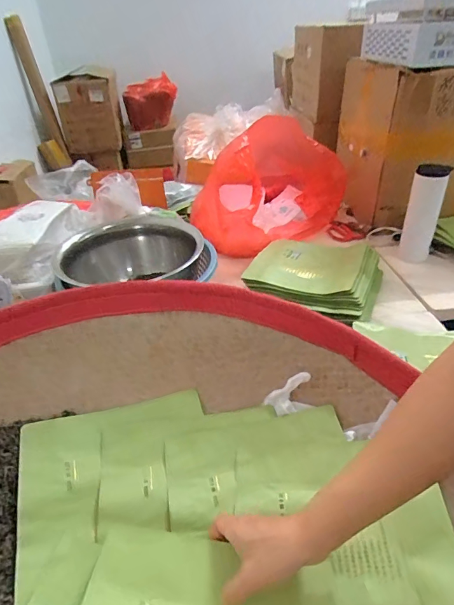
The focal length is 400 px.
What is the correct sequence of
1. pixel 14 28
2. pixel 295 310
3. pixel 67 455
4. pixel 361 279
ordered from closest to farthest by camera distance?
pixel 67 455, pixel 295 310, pixel 361 279, pixel 14 28

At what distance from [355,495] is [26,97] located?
2.738 metres

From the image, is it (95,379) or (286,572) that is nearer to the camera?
(286,572)

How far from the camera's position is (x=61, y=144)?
2483 millimetres

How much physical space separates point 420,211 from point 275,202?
0.423 metres

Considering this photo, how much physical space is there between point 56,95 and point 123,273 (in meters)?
2.126

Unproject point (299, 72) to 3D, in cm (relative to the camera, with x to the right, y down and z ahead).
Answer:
(26.8, -84.7, 146.6)

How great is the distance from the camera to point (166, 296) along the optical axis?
58.2 centimetres

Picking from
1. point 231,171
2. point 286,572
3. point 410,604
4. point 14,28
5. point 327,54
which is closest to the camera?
point 286,572

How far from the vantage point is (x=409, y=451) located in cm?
34.1

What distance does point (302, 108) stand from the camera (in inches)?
60.36

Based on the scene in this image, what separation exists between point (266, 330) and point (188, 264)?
0.214m

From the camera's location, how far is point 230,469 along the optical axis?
1.689ft

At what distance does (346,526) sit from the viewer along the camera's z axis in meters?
0.352

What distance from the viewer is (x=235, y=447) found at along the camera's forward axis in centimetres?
53.5

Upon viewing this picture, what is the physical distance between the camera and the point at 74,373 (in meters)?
0.576

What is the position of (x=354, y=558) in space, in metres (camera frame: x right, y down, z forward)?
(0.137, 0.275, 0.428)

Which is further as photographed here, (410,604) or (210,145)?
(210,145)

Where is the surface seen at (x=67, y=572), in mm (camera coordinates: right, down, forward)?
(-167, 282, 417)

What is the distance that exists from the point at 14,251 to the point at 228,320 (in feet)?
1.587

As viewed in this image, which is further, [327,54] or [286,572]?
[327,54]

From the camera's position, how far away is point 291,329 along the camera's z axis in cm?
58.3

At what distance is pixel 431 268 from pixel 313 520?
2.473ft
